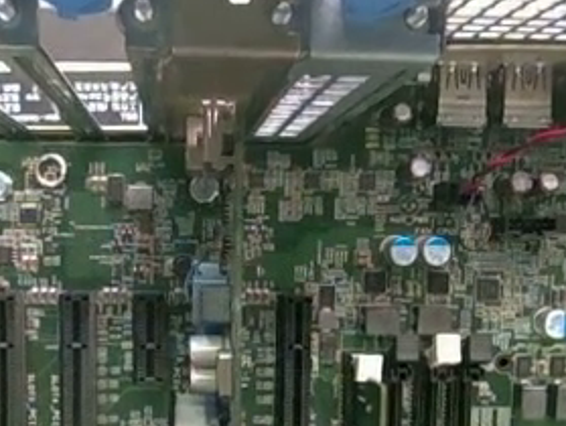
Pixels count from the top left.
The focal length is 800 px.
How far back from the lens is the spot at pixel (104, 329)? Give it in mm. Digits only.
223
So how far away from us is the spot at pixel (214, 82) in this picture? Give it in mm. Digits only.
143
Is the spot at pixel (69, 13) less than 46 millimeters from the camera? Return a boolean.
false
Verify: the spot at pixel (19, 45) has smaller depth from the camera than the spot at pixel (439, 134). Return a boolean.
true
Where along the depth axis is the spot at pixel (394, 264), counting from the camera? Give it in mm. Digits only.
235
